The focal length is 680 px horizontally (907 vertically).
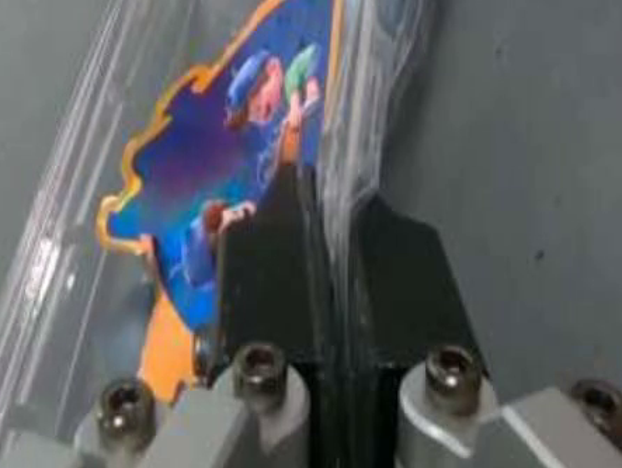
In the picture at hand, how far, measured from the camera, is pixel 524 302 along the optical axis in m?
0.13

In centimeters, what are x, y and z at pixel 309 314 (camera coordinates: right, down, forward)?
(-0.1, 0.9, 10.0)

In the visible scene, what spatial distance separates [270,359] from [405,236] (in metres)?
0.04

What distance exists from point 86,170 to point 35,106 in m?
0.07

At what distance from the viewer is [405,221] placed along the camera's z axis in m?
0.12

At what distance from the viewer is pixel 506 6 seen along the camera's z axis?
156 mm

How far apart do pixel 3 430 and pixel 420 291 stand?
14.7 centimetres

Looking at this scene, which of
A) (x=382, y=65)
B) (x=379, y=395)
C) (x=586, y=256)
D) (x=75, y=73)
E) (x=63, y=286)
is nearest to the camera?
(x=379, y=395)

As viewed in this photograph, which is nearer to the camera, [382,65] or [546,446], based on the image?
[546,446]

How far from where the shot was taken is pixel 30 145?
26.3 centimetres

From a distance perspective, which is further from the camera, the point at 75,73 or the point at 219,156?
the point at 75,73

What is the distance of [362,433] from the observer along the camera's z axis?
0.328 feet

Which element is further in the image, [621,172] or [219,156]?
[219,156]

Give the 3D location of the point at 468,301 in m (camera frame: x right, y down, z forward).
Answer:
(0.029, 0.009, 0.132)

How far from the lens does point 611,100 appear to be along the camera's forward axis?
132 millimetres

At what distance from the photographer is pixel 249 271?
10.5 centimetres

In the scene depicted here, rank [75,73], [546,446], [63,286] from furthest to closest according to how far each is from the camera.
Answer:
[75,73] → [63,286] → [546,446]

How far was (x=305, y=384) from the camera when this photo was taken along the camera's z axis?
0.306 ft

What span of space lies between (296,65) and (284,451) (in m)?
0.08

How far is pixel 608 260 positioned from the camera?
0.396 ft

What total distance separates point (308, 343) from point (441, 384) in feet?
0.06

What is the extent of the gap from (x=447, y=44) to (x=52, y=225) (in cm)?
14.0

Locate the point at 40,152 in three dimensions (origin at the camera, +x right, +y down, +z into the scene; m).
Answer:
(-0.105, -0.023, 0.256)
